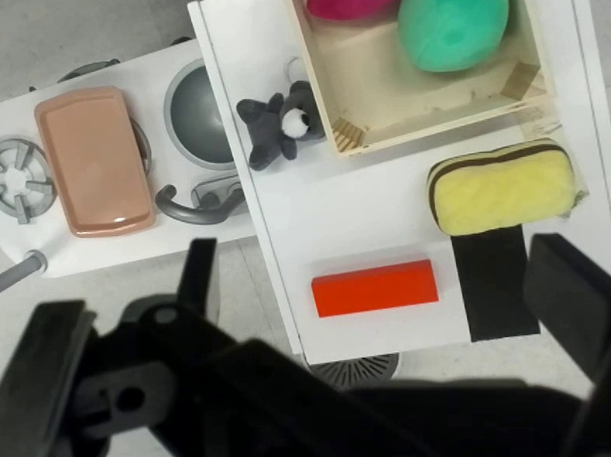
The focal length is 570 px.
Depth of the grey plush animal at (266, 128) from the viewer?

I'd say 402 mm.

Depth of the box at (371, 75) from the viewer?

I'd say 401 mm.

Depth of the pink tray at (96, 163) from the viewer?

I'd say 874 mm.

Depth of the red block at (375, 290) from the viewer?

I'd say 428 mm.

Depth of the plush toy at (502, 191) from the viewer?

I'd say 355 mm.

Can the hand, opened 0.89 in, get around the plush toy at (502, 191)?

no

